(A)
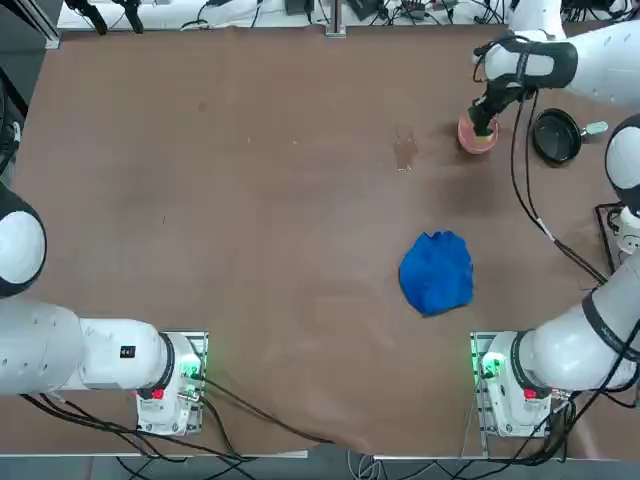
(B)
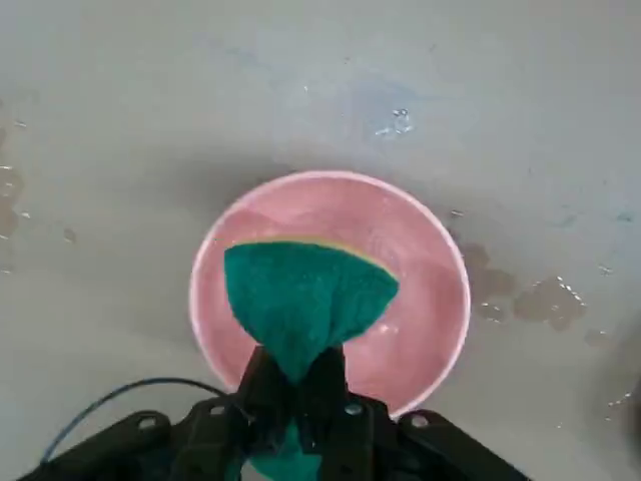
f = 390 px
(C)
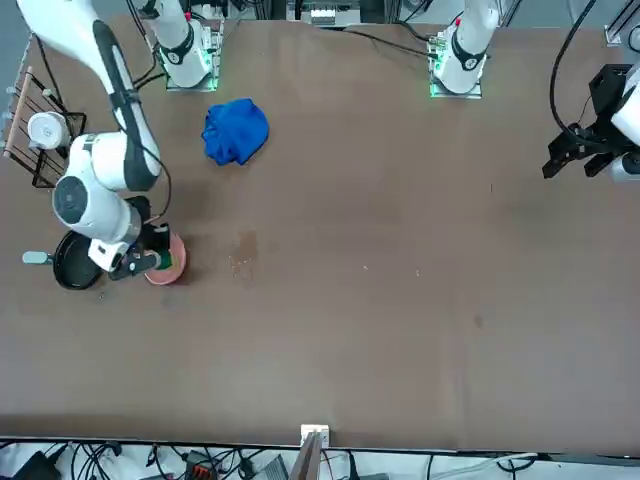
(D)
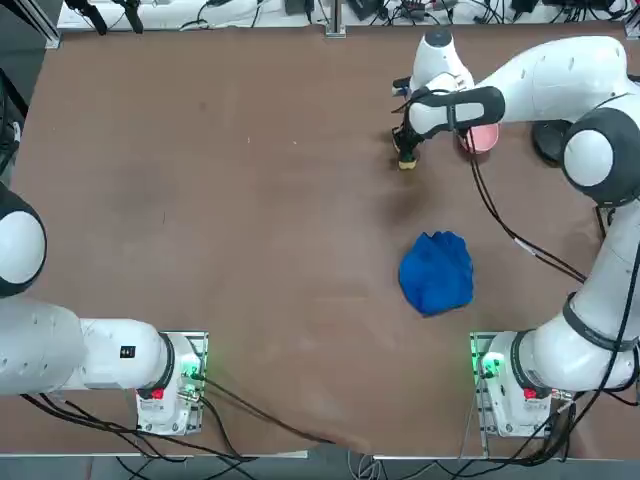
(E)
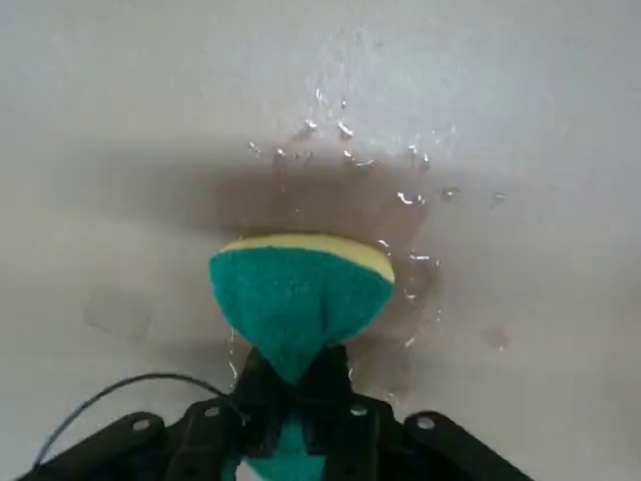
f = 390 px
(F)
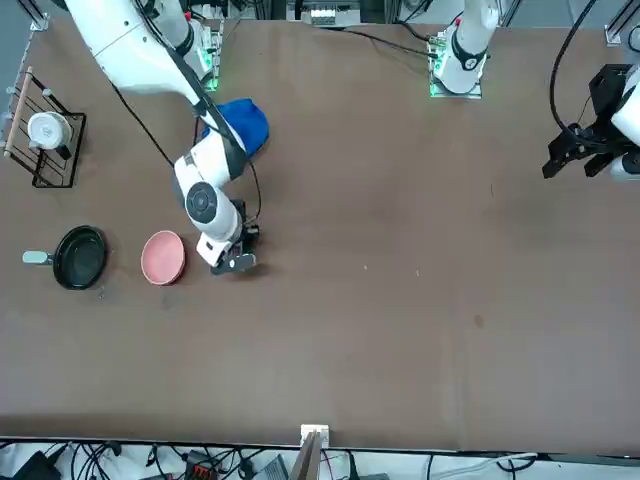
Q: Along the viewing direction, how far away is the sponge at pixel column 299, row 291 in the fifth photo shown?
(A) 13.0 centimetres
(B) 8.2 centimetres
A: A
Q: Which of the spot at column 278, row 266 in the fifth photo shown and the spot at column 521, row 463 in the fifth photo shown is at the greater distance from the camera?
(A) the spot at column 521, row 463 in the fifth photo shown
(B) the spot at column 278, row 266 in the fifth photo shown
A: A
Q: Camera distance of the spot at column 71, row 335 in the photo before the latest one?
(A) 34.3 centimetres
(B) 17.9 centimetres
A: B
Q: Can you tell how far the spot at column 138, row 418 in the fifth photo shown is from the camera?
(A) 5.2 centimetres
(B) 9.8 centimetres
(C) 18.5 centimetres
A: B
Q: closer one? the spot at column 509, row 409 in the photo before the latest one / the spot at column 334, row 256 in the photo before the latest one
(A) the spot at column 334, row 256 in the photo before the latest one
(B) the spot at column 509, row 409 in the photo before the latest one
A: A
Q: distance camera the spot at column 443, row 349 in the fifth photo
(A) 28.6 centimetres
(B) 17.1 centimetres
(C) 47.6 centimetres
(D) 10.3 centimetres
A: B
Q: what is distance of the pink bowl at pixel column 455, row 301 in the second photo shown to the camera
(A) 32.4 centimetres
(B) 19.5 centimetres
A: B
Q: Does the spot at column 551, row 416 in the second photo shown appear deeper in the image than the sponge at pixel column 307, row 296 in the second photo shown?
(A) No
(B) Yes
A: B
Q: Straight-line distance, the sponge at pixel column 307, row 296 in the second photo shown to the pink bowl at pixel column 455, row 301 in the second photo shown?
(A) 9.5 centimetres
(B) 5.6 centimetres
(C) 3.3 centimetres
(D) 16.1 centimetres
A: A
